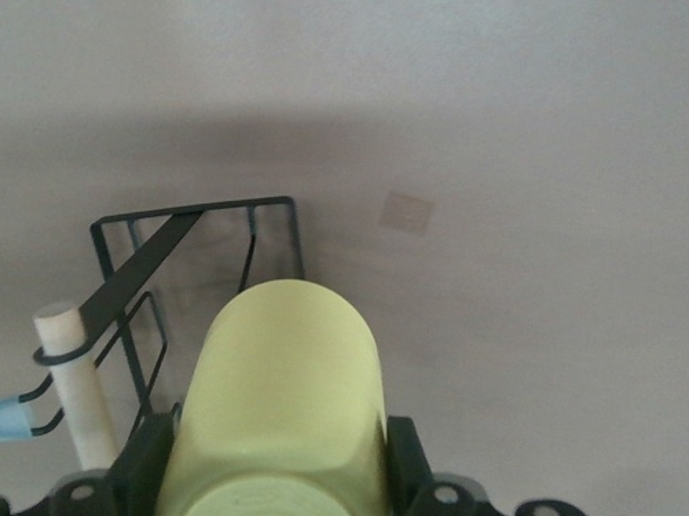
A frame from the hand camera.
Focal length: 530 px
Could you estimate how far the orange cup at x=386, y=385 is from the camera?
I'd need a view that shows the orange cup, and this one doesn't.

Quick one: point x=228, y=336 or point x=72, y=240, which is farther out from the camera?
I'd go with point x=72, y=240.

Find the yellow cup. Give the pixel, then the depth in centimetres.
x=282, y=410, 13.7 centimeters

